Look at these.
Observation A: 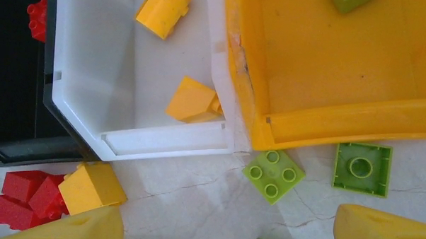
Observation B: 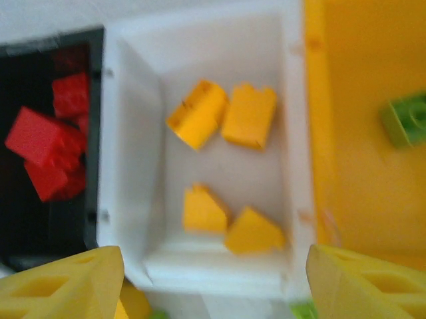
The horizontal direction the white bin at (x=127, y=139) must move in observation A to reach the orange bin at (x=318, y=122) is right.
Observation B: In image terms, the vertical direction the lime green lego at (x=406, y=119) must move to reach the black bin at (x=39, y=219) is down.
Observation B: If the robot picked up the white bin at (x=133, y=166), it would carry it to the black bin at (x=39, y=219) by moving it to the left in the frame.
